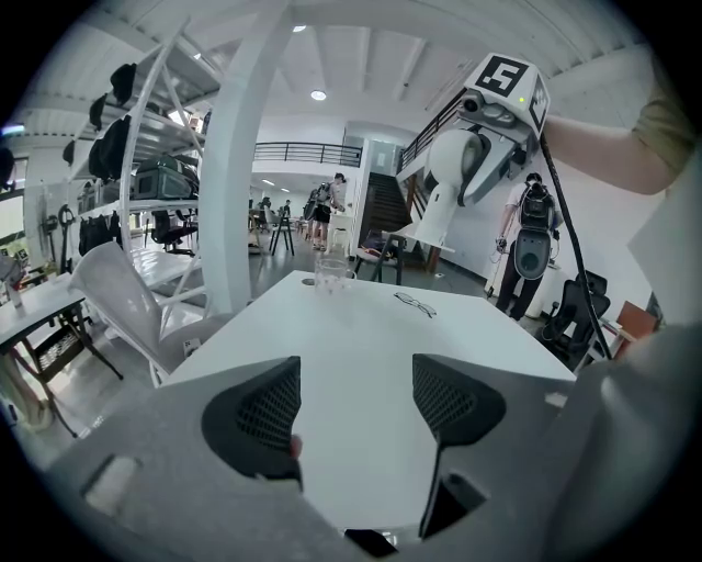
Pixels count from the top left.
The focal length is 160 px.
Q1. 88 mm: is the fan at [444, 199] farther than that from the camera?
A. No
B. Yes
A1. B.

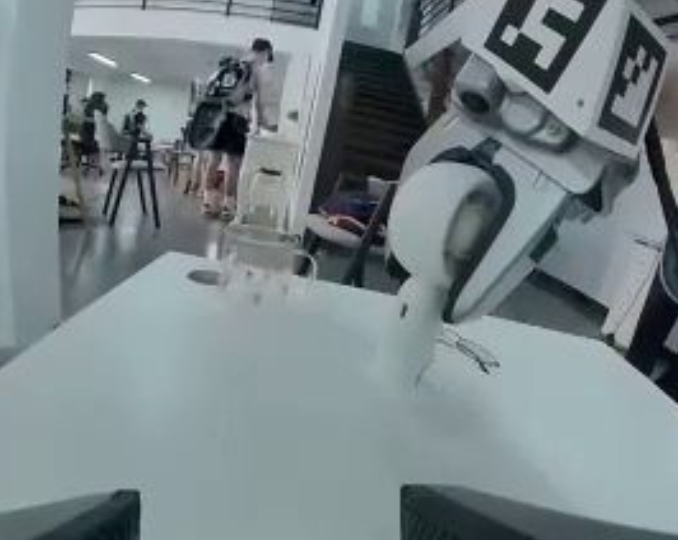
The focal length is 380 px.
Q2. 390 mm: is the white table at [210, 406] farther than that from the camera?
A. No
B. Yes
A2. A.

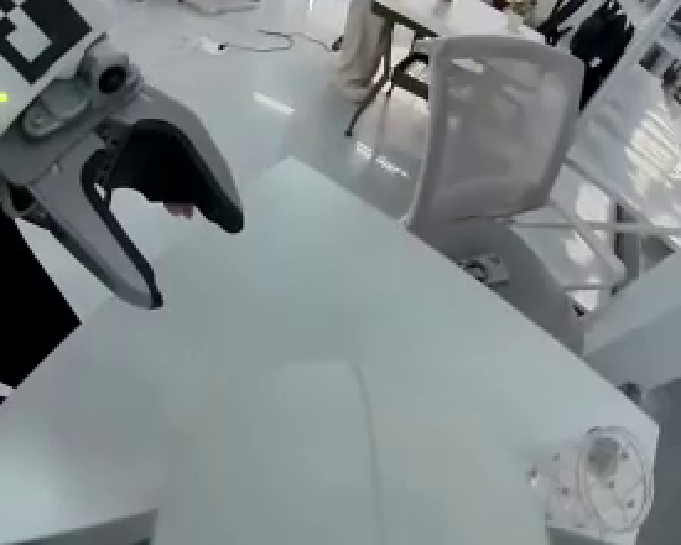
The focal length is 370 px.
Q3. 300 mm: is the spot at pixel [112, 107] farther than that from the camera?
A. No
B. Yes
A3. A.

